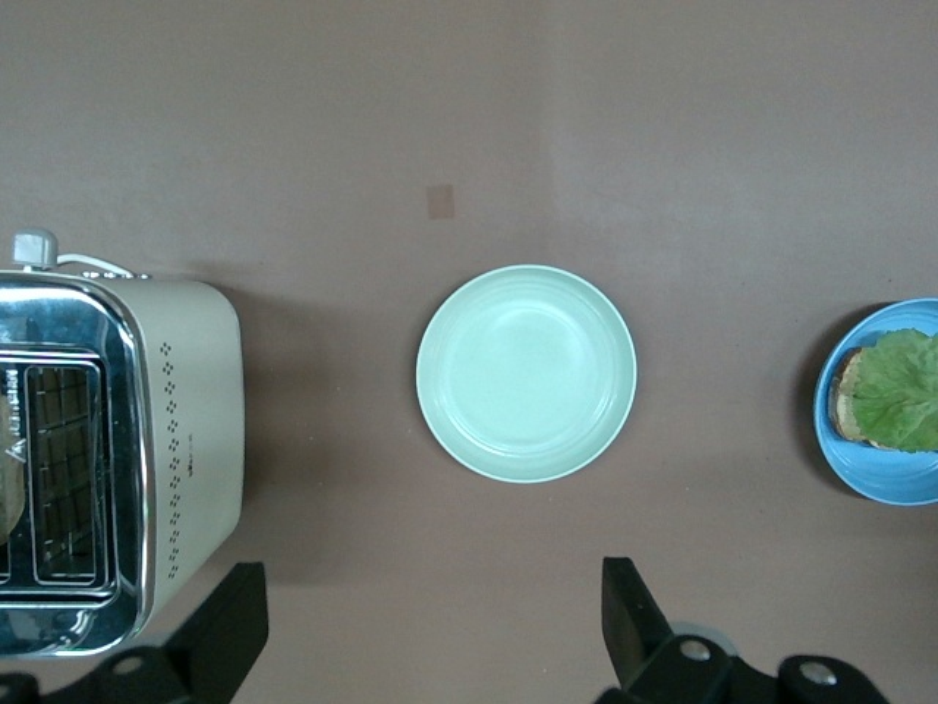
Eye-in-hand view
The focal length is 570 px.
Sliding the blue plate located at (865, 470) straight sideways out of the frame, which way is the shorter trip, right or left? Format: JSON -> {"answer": "right"}
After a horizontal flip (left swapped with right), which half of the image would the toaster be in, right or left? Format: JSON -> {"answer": "right"}
